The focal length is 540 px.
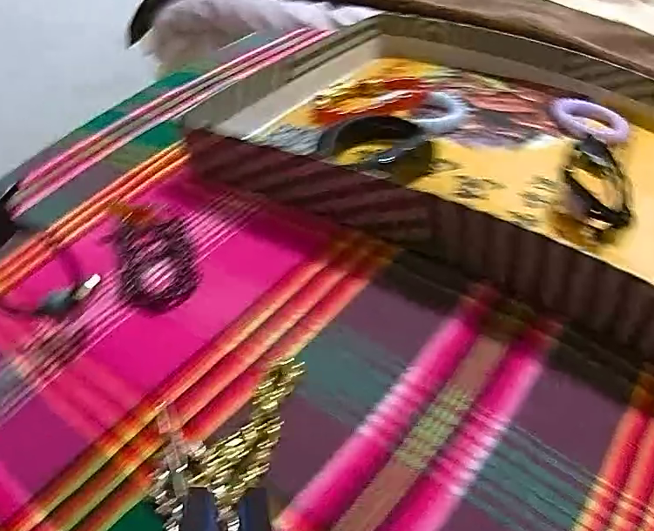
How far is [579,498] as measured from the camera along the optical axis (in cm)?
14.0

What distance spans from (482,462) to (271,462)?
6.6 cm

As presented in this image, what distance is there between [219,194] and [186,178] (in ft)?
0.093

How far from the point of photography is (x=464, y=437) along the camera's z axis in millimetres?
159

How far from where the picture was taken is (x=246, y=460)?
0.156 metres

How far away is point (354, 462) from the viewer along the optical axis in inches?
6.09

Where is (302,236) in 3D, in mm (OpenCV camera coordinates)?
(-11, -13, 240)

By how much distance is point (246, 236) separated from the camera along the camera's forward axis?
0.244m

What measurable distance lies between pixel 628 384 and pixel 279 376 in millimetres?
128

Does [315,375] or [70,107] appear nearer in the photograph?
[315,375]

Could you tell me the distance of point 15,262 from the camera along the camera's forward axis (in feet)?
0.812

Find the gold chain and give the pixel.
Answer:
(243,455)

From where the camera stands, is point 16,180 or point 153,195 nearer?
point 153,195

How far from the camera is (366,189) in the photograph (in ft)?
0.715

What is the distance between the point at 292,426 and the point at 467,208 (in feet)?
0.326

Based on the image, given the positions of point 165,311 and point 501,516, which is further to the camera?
point 165,311

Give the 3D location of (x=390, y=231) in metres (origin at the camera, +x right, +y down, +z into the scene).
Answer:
(0.027, -0.015, 0.226)

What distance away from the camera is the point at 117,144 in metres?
0.336
